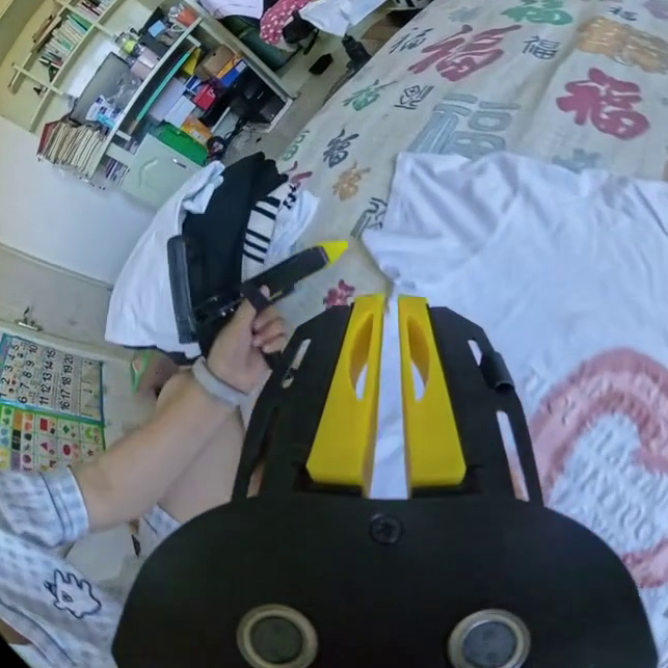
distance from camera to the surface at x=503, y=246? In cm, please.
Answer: ~24.3 cm
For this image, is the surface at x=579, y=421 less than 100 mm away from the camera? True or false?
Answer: false
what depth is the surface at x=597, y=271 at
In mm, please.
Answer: ~182 mm
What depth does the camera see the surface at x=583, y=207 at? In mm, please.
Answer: ~193 mm
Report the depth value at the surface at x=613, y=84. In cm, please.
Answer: ~15.8 cm
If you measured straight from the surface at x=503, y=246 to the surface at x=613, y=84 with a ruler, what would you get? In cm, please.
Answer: ~29.9 cm
